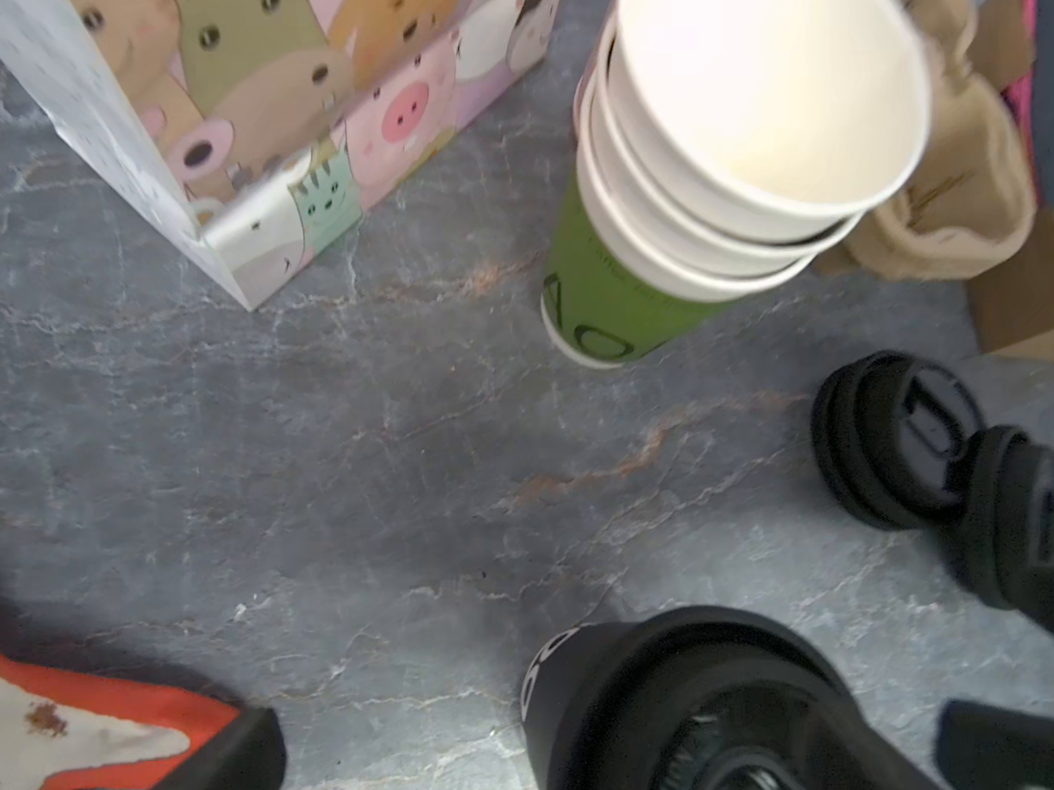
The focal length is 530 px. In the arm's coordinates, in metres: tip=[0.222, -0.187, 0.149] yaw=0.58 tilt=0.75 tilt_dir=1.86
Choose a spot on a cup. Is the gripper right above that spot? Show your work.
Cup: at (770, 85)
Where the gripper would land: (446, 649)
Error right in the picture ≈ 0.074 m
Error up in the picture ≈ 0.156 m
Picture right, in the arm's axes = (cos(yaw), sin(yaw)) = (cos(0.58), sin(0.58)) = (0.836, 0.548)
Picture up, in the arm's axes = (-sin(yaw), cos(yaw)) = (-0.548, 0.836)
Move = error right × picture right + error up × picture up = 0.074 × (0.836, 0.548) + 0.156 × (-0.548, 0.836) = (-0.024, 0.171) m
New position = tip + move = (0.222, -0.187) + (-0.024, 0.171) = (0.198, -0.016) m
Length of the move = √((-0.024)² + 0.171²) = 0.173 m
Lined up (within 0.02 m)? 0.173 ≥ 0.02, so no
